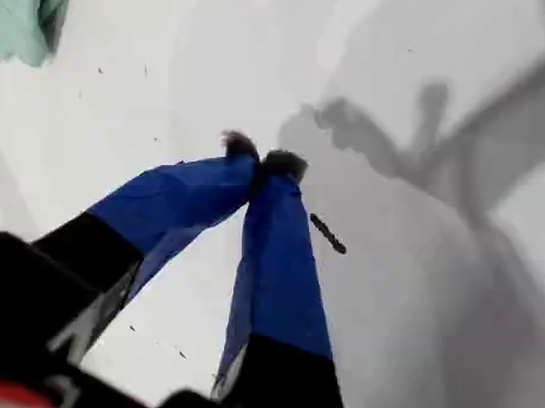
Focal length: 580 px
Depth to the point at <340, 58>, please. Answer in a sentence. I'd estimate 18.4 cm.
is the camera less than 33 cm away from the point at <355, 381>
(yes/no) Yes
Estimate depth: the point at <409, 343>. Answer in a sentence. It's 17.8 cm away.
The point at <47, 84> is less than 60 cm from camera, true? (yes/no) Yes
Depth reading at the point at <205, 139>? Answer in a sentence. It's roughly 23.0 cm from the lens.
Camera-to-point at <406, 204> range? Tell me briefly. Close to 17.4 cm.
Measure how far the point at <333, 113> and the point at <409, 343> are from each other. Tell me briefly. Around 7.6 cm.
